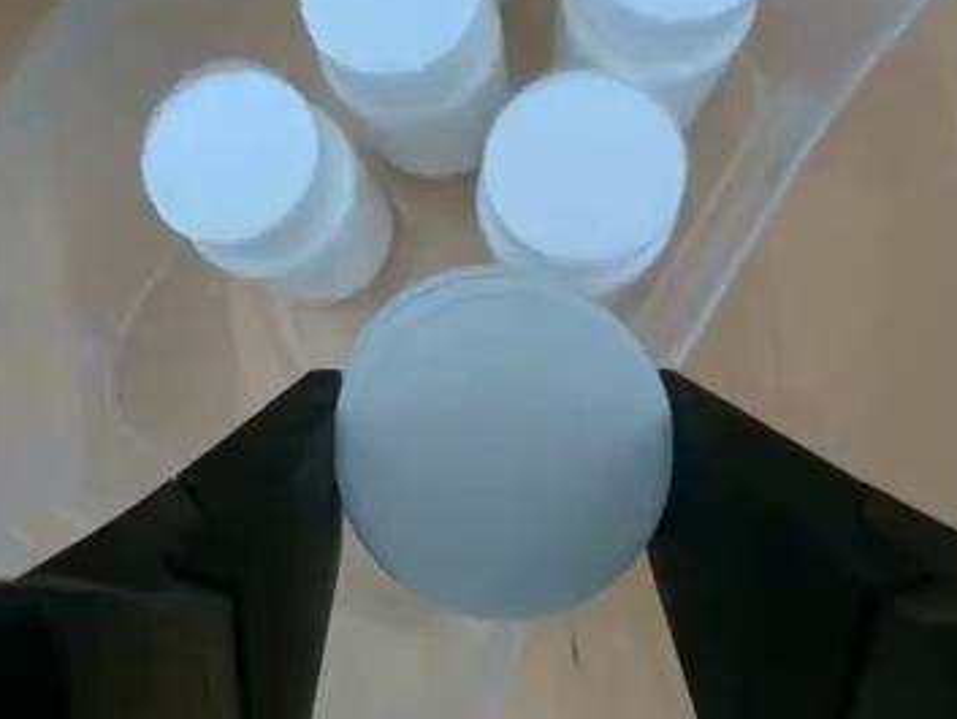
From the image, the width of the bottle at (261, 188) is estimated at 3.7 cm.
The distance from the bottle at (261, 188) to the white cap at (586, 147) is 6.1 cm.
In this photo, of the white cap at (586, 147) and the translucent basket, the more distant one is the translucent basket.
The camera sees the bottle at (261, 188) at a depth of 16.7 cm.
